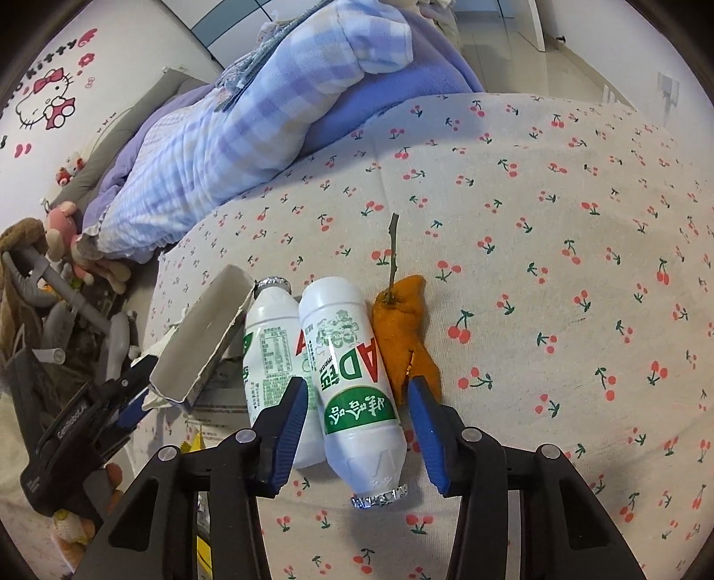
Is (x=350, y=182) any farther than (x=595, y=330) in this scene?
Yes

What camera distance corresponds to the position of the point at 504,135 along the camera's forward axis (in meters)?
0.171

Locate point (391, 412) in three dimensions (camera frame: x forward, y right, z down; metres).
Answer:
(0.113, 0.014, 0.042)

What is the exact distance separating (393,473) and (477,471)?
0.053m

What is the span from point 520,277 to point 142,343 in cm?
133.3

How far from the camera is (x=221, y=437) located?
15.3cm

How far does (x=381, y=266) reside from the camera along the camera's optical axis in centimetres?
17.4

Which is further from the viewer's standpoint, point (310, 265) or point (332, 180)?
point (332, 180)

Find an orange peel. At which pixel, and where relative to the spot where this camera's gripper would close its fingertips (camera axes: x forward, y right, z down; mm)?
(404,330), offset (6, 21, -28)

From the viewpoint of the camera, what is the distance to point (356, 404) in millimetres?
112

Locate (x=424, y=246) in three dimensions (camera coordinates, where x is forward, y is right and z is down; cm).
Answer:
(16.8, 4.1, -4.3)

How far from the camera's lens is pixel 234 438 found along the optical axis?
0.238ft

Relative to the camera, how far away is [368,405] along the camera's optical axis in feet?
0.365

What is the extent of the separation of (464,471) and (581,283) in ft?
0.419

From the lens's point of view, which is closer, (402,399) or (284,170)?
(402,399)

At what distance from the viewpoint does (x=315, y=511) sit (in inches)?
5.09

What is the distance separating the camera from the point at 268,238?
0.237 m

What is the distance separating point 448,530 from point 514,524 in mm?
34
